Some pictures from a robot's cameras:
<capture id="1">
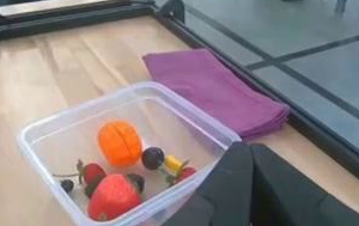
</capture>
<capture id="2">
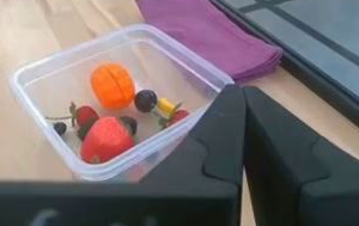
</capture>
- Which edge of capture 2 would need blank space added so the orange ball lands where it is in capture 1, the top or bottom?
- Top
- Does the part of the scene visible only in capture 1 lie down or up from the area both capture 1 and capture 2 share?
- Up
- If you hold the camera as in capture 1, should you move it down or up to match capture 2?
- Down
